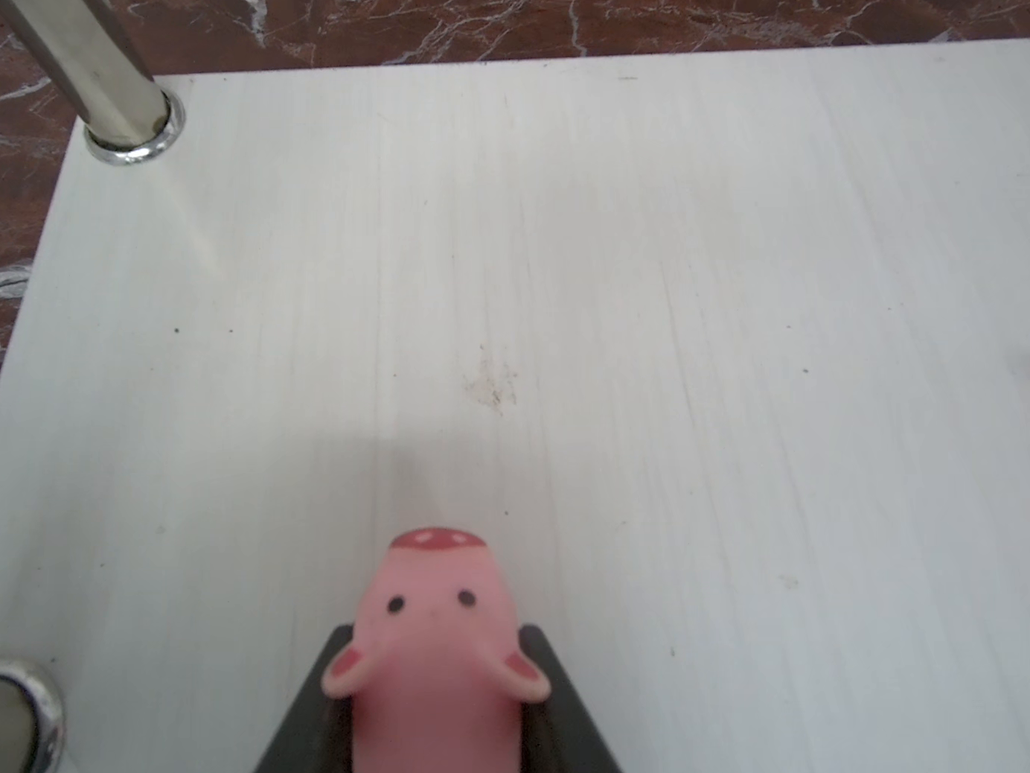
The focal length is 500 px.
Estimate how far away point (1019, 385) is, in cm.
12.6
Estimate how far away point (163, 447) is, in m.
0.125
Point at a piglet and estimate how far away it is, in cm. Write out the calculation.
Pixel: (435, 675)
Edges: (324, 673), (543, 673)
Size in pixels = 543 − 324 = 219 px
Actual size ≈ 3.4 cm
Distance from the camera = focal length × actual size ÷ size in pixels = 500 × 3.4 ÷ 219 = 7.8 cm
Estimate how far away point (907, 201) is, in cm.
14.7
